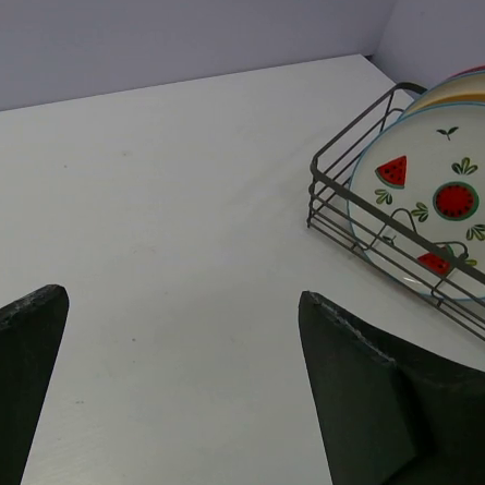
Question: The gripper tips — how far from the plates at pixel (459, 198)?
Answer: I estimate 40.0 centimeters.

